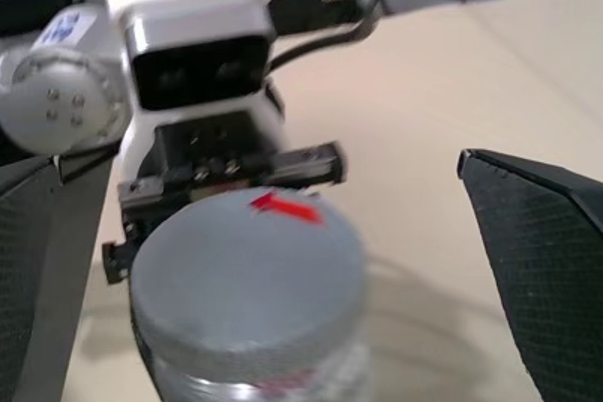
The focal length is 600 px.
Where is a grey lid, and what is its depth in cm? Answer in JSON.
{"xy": [248, 290], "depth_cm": 11.5}
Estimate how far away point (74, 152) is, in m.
0.288
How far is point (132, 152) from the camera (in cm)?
21.1
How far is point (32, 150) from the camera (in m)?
0.287
